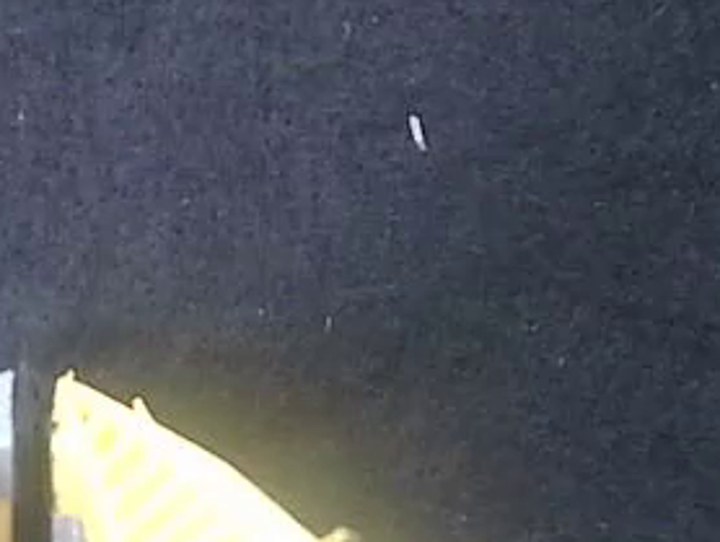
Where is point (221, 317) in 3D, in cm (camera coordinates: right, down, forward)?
(-1.6, 0.5, 13.5)

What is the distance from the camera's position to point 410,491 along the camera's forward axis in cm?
13.8

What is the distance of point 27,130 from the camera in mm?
131

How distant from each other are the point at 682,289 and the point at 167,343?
0.060 m

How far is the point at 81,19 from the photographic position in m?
0.132

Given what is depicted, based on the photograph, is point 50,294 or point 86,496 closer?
point 86,496

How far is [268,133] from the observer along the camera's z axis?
0.136m

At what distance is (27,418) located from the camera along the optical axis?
0.129 m

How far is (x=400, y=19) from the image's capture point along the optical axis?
139mm

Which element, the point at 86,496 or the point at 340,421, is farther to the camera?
the point at 340,421

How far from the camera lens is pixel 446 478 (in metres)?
0.139

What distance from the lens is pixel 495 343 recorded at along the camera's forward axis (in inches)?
5.54

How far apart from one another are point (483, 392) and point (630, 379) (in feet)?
0.056

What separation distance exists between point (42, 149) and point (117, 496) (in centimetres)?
4.5

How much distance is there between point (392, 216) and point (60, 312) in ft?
0.130

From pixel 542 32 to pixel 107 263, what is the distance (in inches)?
2.25

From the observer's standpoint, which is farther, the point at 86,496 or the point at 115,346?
the point at 115,346

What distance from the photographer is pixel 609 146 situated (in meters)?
0.143

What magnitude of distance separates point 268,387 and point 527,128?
42 millimetres

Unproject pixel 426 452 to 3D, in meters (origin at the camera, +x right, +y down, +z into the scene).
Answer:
(0.007, 0.021, 0.139)

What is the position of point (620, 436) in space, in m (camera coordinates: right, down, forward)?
(0.029, 0.019, 0.143)
